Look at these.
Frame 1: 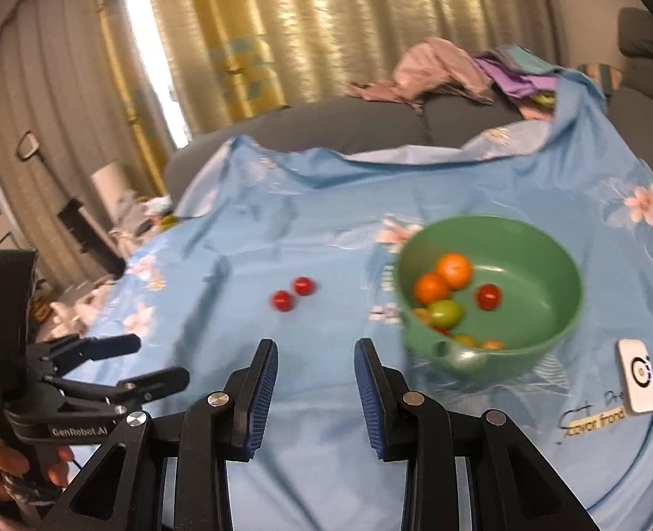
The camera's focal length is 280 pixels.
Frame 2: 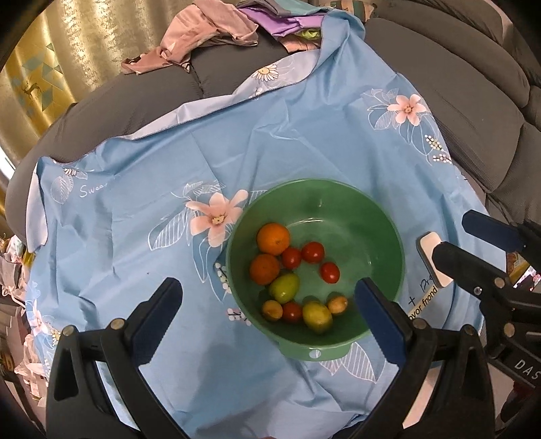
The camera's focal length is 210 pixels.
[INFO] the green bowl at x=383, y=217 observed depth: 0.234 metres.
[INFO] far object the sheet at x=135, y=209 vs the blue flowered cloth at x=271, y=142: The blue flowered cloth.
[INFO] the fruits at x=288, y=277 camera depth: 0.253 metres.
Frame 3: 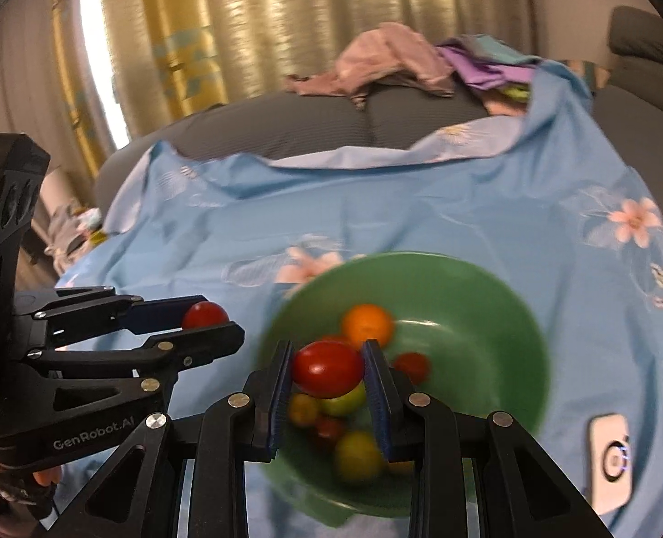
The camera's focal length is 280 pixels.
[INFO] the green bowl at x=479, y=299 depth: 0.213 metres.
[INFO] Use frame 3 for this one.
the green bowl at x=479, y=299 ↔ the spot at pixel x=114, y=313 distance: 0.263 metres.
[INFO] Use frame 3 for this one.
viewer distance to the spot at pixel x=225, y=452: 0.055 metres.
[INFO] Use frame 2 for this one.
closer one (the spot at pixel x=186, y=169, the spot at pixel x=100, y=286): The spot at pixel x=100, y=286.
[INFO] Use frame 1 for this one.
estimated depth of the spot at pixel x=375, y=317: 0.296 metres.
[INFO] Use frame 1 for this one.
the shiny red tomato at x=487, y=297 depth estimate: 0.277 metres.
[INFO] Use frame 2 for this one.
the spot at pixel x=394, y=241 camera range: 0.219 metres.
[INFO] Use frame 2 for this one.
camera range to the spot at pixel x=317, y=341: 0.191 metres.
